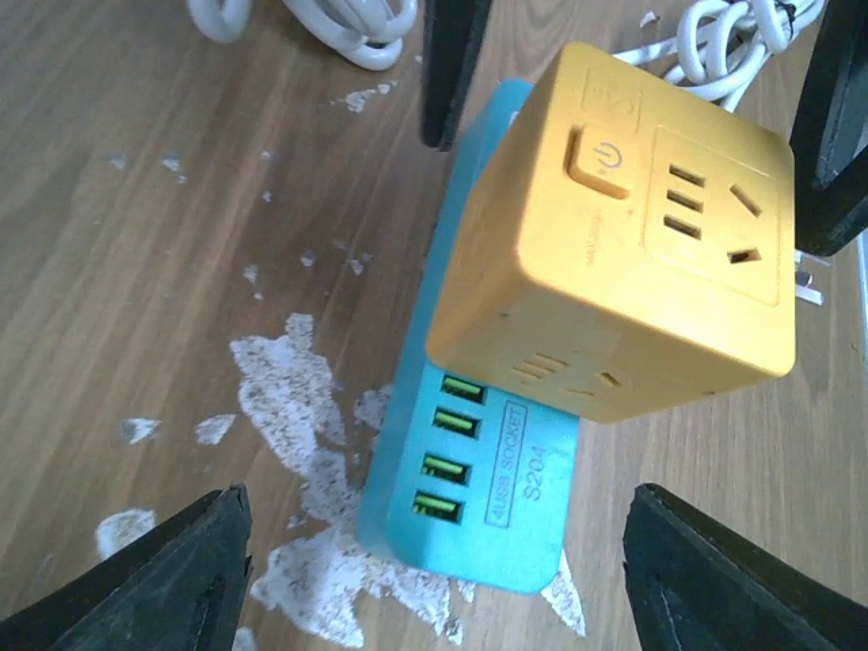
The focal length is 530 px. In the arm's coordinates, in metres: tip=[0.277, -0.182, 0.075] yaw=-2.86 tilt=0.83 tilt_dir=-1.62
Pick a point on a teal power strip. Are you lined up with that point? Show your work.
Teal power strip: at (465, 498)
Spot straight below the gripper: (387, 520)
Error right in the image: about 0.020 m
Error up in the image: about 0.005 m
Image right, in the arm's axes = (cos(yaw), sin(yaw)) = (cos(-2.86), sin(-2.86)) = (-0.961, -0.278)
Image up, in the arm's axes = (-sin(yaw), cos(yaw)) = (0.278, -0.961)
Move = error right * image right + error up * image up = 0.020 * (-0.961, -0.278) + 0.005 * (0.278, -0.961) = (-0.018, -0.010) m
Goal = tip + move = (0.277, -0.182) + (-0.018, -0.010) = (0.259, -0.192) m
Length of the move = sqrt((-0.018)^2 + (-0.010)^2) = 0.021 m
Lined up (within 0.02 m)? 0.021 >= 0.02, so no
